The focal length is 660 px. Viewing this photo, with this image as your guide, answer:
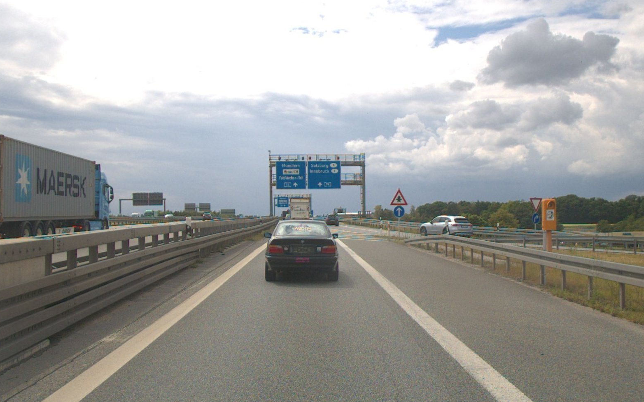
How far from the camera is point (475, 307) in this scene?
1088cm

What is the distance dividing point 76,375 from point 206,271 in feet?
36.7

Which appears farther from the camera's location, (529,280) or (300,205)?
(300,205)

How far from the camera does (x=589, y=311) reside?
10606 millimetres

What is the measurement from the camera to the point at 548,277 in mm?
15416

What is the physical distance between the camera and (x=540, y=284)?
15.0 meters

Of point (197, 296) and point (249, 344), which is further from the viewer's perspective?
point (197, 296)

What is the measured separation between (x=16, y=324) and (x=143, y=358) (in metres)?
1.29

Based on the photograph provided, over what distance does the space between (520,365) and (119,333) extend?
4.89 metres

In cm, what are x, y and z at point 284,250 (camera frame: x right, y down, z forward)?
(-77, 97, 1371)

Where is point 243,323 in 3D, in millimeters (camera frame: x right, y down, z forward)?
(-1085, 1614, 9174)

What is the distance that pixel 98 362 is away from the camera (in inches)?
267

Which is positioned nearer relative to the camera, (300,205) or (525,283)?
(525,283)

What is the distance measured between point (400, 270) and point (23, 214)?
597 inches

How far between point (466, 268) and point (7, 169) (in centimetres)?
1622

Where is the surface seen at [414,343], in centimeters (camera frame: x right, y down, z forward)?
(109, 162, 788)

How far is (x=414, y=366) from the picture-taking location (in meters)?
6.64

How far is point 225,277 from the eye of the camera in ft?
51.6

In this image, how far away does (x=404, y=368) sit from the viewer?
6.64 m

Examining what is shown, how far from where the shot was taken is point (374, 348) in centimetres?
759

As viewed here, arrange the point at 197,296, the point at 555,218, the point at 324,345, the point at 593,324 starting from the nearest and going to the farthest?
1. the point at 324,345
2. the point at 593,324
3. the point at 197,296
4. the point at 555,218

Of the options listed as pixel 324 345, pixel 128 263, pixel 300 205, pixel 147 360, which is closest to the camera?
pixel 147 360

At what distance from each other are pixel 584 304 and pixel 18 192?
2049 centimetres
